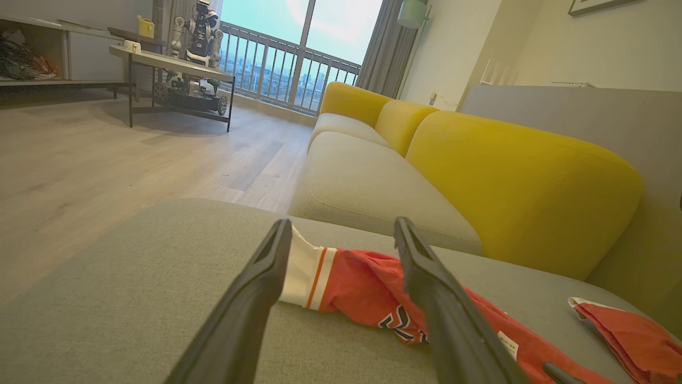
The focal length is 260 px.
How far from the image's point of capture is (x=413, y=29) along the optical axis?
3272mm

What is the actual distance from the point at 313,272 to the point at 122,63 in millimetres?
2842

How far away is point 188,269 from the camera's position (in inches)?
11.64

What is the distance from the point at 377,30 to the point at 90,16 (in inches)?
115.73

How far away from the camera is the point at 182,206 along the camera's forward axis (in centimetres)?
42.5

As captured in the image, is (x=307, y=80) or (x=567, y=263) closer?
(x=567, y=263)

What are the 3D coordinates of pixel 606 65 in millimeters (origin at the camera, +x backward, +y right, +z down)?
(-1094, 1186, -618)

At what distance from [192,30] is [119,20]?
70.4 cm

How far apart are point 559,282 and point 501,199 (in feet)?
0.992

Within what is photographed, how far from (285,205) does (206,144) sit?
3.073 ft

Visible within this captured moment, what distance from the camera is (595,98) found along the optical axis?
861mm

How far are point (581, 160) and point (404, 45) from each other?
3.355 metres

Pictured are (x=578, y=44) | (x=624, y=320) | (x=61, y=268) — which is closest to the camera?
(x=61, y=268)

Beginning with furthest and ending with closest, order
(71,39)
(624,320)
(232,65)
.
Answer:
(232,65)
(71,39)
(624,320)

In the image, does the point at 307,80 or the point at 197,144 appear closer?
the point at 197,144

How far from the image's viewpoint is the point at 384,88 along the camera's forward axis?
3.552 m

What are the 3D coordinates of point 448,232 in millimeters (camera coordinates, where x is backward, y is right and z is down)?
(-725, 299, 80)

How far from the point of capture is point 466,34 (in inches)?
76.61

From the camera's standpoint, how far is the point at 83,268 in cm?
26.7

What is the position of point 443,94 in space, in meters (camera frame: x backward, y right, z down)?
(-2.083, 0.825, -0.884)

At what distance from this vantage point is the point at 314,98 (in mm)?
3807

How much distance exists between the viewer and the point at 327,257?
27.1 centimetres

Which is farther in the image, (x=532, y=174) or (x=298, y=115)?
(x=298, y=115)
